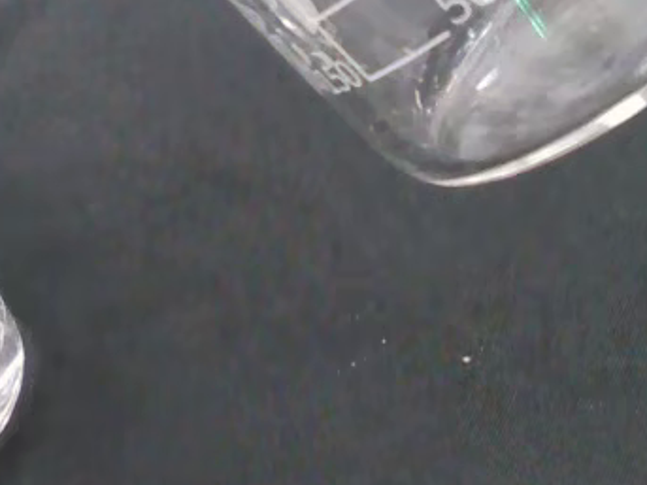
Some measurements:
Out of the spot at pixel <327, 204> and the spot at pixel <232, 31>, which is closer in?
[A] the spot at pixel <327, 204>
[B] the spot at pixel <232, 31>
[A]
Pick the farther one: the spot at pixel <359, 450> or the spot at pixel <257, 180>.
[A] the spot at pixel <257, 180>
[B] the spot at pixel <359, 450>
[A]
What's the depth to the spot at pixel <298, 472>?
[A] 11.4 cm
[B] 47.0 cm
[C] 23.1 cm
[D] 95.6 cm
[C]
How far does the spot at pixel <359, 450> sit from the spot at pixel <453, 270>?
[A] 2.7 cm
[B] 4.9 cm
[B]
